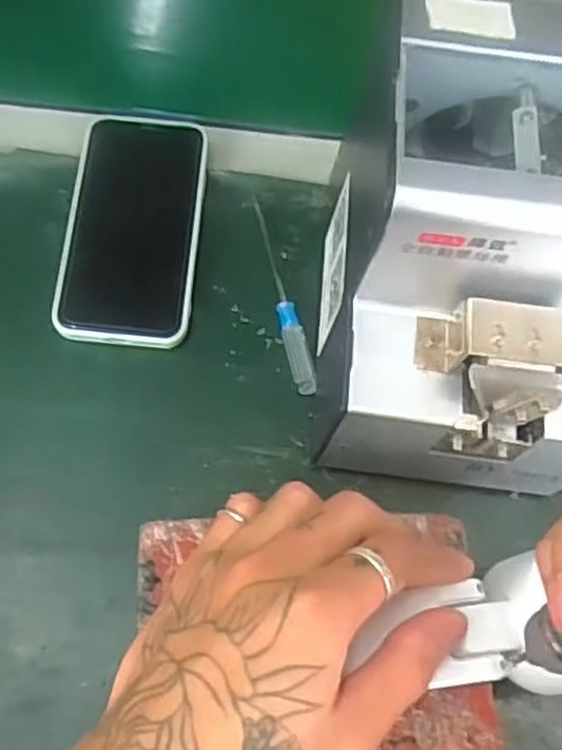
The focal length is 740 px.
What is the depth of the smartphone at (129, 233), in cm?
42.3
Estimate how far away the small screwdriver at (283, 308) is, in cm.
41.7
